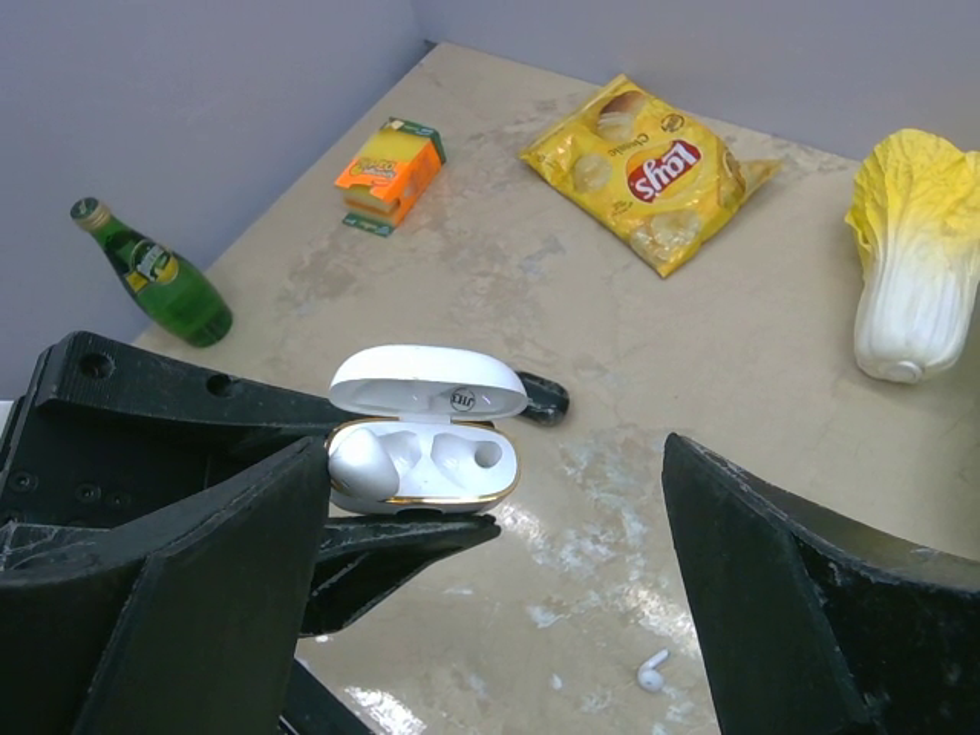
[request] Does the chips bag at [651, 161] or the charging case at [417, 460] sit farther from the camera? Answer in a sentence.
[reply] Looking at the chips bag at [651, 161] and the charging case at [417, 460], the one further back is the chips bag.
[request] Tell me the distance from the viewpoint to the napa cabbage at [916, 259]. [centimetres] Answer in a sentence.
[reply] The napa cabbage at [916, 259] has a depth from the camera of 47.0 cm.
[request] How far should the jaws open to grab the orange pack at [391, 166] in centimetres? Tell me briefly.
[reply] The orange pack at [391, 166] has a width of 8.5 cm.
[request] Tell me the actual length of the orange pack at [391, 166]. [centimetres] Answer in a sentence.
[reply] Physically, the orange pack at [391, 166] is about 14.5 cm in length.
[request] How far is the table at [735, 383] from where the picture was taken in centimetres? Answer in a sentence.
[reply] Measured from the camera, the table at [735, 383] is 53.2 cm away.
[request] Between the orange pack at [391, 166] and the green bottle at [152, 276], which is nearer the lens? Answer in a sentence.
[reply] In the depth comparison of the green bottle at [152, 276] and the orange pack at [391, 166], the closer one is the green bottle.
